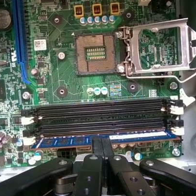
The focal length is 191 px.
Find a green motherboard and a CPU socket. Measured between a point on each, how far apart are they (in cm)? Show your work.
Green motherboard: at (64, 70), depth ≈ 20.3 cm
CPU socket: at (97, 54), depth ≈ 20.0 cm
Gap in the image plane ≈ 3.9 cm
Depth gap = 20.3 - 20.0 = 0.3 cm
Total distance = √(gap in the image plane² + depth gap²) = √(3.9² + 0.3²) = 3.9 cm
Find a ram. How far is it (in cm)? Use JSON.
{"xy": [64, 141], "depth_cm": 18.9}
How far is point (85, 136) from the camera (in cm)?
19.1
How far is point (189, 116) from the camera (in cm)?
21.3
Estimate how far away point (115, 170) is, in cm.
10.2
